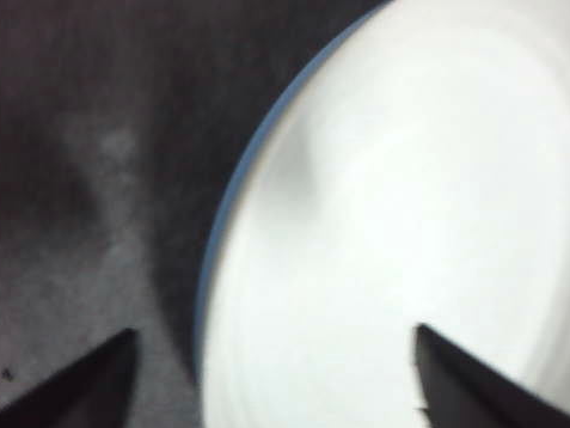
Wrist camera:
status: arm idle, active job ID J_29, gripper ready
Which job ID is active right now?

The active job ID is J_29.

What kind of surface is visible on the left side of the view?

A dark, mottled grey surface

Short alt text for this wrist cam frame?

Blurry close-up from above a gripper

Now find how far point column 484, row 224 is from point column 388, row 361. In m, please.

0.060 m.

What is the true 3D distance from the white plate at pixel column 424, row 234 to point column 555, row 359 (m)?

0.097 m.

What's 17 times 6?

17 times 6 is 102.

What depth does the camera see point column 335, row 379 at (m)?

0.172 m.

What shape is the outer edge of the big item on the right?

Curved, like a round or oval rim

